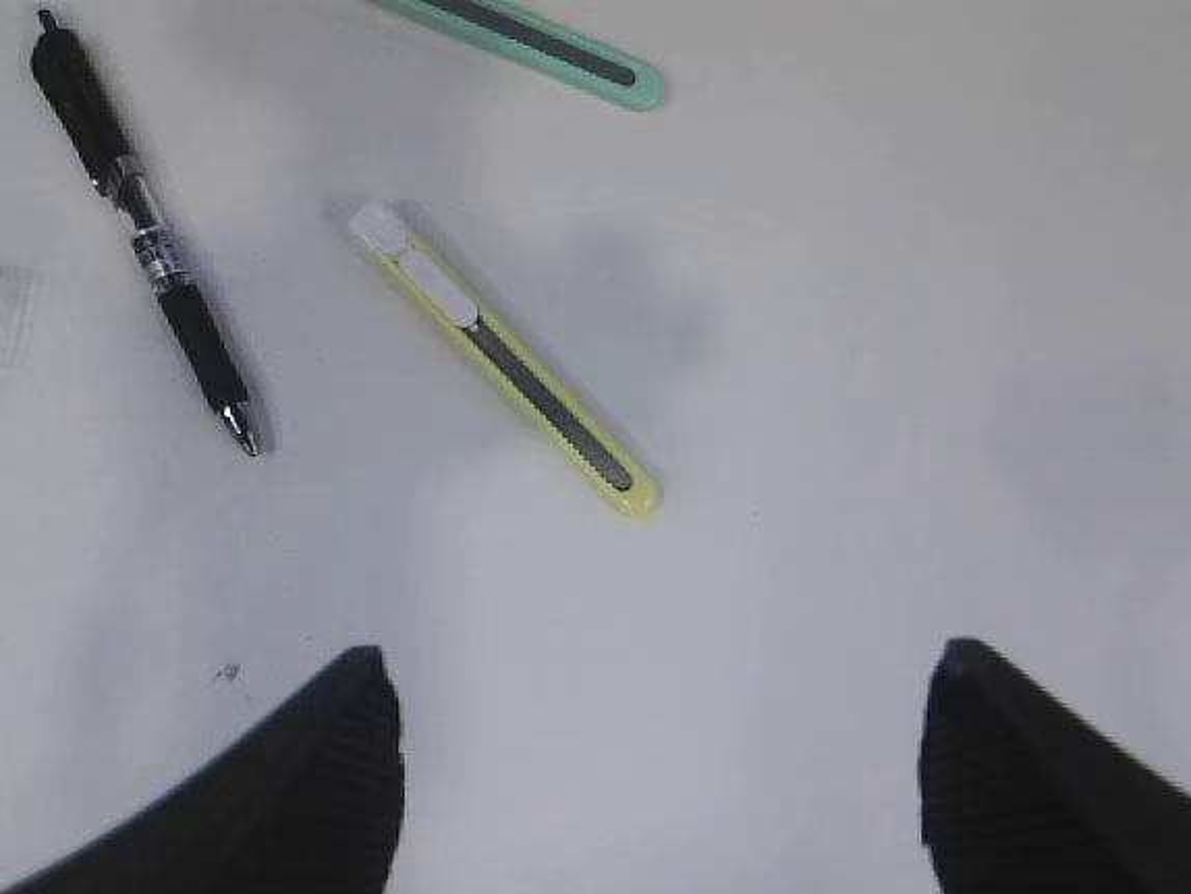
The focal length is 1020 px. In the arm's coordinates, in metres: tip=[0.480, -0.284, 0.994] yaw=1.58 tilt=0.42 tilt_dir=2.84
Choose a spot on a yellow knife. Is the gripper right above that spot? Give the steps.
Yellow knife: pixel (511, 359)
Spot straight below the gripper: (560, 518)
Gap right in the image: about -0.016 m
Gap up in the image: about 0.050 m
Image right, in the arm's axes = (cos(yaw), sin(yaw)) = (cos(1.58), sin(1.58)) = (-0.009, 1.000)
Image up, in the arm's axes = (-sin(yaw), cos(yaw)) = (-1.000, -0.009)
Move = gap right * image right + gap up * image up = -0.016 * (-0.009, 1.000) + 0.050 * (-1.000, -0.009) = (-0.050, -0.016) m
Goal = tip + move = (0.480, -0.284) + (-0.050, -0.016) = (0.430, -0.300) m
Distance to move = sqrt((-0.050)^2 + (-0.016)^2) = 0.052 m
Lined up (within 0.02 m)? 0.052 >= 0.02, so no
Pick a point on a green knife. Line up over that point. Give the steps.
Green knife: pixel (540, 48)
Spot straight below the gripper: (560, 518)
Gap right in the image: about -0.005 m
Gap up in the image: about 0.150 m
Image right, in the arm's axes = (cos(yaw), sin(yaw)) = (cos(1.58), sin(1.58)) = (-0.009, 1.000)
Image up, in the arm's axes = (-sin(yaw), cos(yaw)) = (-1.000, -0.009)
Move = gap right * image right + gap up * image up = -0.005 * (-0.009, 1.000) + 0.150 * (-1.000, -0.009) = (-0.150, -0.006) m
Goal = tip + move = (0.480, -0.284) + (-0.150, -0.006) = (0.330, -0.290) m
Distance to move = sqrt((-0.150)^2 + (-0.006)^2) = 0.150 m
Already lined up (within 0.02 m)? 0.150 >= 0.02, so no
